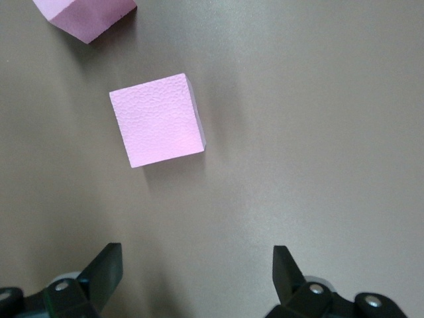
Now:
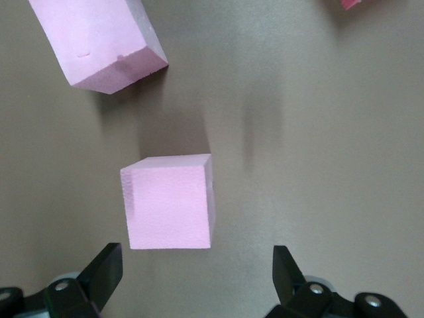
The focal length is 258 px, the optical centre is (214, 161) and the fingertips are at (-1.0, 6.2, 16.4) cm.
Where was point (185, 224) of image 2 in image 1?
[177, 133]
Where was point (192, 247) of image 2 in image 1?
[188, 154]
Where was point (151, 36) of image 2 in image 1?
out of view
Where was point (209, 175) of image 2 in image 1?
[191, 89]
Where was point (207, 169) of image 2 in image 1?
[188, 83]
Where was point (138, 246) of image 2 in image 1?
[137, 163]
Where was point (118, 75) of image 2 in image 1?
[92, 13]
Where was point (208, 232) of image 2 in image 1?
[199, 138]
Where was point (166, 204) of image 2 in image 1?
[156, 116]
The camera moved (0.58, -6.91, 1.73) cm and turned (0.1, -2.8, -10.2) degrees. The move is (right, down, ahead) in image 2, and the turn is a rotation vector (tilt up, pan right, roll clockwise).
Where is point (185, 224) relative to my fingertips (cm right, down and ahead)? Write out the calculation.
Match in image 1: (177, 133)
Lens distortion: small
Corrected for the turn = (177, 133) rotated by (-0.1, 2.8, 10.2) degrees = (195, 129)
Parallax in y = 129 - 224 = -95 px
Pixels from centre = 129 - 161 = -32 px
Depth = (focal length × move down - pixels from centre × move ahead) / parallax = (258 × (-6.91) - (-32) × 1.73) / (-95) = (-1782.78 - (-55.36)) / (-95) = -1727.42 / (-95) = 18.2 cm
Right of the camera = (x - centre x) × depth / focal length = (185 - 214) × 18.2 / 258 = -2.0 cm
Down from the camera = (y - centre y) × depth / focal length = (224 - 161) × 18.2 / 258 = 4.4 cm
From the fingertips = (right, down, depth) - fingertips = (-2.0, 4.4, 18.2) - (-1.0, 6.2, 16.4) = (-1.0, -1.8, 1.8) cm
Is that point where the fingertips would close? no
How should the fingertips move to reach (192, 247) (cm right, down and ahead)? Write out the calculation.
Match in image 1: (188, 154)
Lens distortion: small
Corrected for the turn = (188, 154) rotated by (-0.1, 2.8, 10.2) degrees = (202, 151)
Parallax in y = 151 - 247 = -96 px
Pixels from centre = 151 - 161 = -10 px
Depth = (focal length × move down - pixels from centre × move ahead) / parallax = (258 × (-6.91) - (-10) × 1.73) / (-96) = (-1782.78 - (-17.3)) / (-96) = -1765.48 / (-96) = 18.4 cm
Right of the camera = (x - centre x) × depth / focal length = (192 - 214) × 18.4 / 258 = -1.6 cm
Down from the camera = (y - centre y) × depth / focal length = (247 - 161) × 18.4 / 258 = 6.1 cm
From the fingertips = (right, down, depth) - fingertips = (-1.6, 6.1, 18.4) - (-1.0, 6.2, 16.4) = (-0.6, -0.1, 2.0) cm
Is that point where the fingertips would close? no
